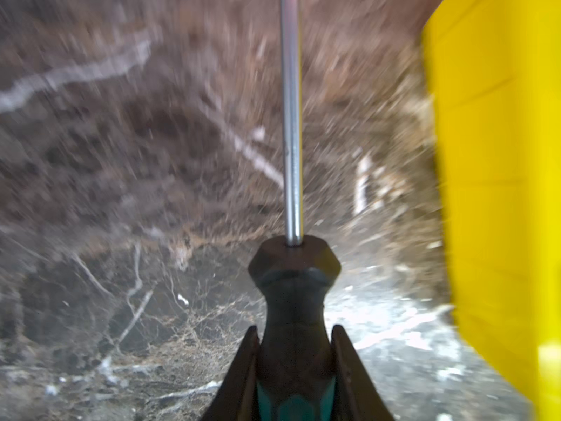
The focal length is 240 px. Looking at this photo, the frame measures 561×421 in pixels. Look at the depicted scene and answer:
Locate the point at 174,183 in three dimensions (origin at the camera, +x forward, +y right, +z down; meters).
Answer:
(0.176, -0.075, -0.018)

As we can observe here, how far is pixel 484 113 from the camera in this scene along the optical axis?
4.51 inches

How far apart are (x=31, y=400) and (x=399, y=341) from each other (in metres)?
0.28

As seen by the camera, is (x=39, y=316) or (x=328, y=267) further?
(x=39, y=316)

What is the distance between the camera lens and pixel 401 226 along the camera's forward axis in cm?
17.0

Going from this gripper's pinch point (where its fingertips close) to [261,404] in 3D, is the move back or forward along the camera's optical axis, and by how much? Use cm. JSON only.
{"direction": "back", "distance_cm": 2.5}

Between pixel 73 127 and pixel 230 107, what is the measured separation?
11.0cm

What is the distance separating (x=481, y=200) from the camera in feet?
0.41

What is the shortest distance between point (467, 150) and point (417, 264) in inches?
3.25

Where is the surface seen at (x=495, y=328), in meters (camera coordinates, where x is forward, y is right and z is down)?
(0.130, 0.127, 0.065)

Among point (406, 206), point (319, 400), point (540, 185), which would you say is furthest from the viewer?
point (406, 206)

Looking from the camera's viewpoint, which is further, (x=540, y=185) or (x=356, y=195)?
(x=356, y=195)

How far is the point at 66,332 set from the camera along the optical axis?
0.609 feet

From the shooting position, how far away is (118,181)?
0.581ft

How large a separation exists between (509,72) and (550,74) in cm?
1.4

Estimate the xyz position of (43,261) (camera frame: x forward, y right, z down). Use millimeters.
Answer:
(183, -168, 34)

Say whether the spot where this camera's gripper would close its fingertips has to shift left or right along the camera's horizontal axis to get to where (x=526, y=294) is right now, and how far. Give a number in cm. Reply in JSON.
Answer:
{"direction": "right", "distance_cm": 11.0}

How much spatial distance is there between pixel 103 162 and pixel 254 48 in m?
0.13

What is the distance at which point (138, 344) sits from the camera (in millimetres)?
184

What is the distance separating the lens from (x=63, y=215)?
0.18 m

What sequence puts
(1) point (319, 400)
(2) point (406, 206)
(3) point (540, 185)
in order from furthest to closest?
(2) point (406, 206), (3) point (540, 185), (1) point (319, 400)

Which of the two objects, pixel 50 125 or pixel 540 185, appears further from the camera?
pixel 50 125

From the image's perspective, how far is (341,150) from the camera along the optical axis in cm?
16.9

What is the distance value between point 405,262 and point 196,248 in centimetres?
15.6

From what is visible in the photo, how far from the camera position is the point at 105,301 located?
18.3cm

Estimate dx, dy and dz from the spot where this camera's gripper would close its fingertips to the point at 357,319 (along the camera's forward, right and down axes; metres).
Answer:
(0.081, 0.051, 0.029)

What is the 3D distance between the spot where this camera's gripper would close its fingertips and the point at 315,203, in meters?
0.10
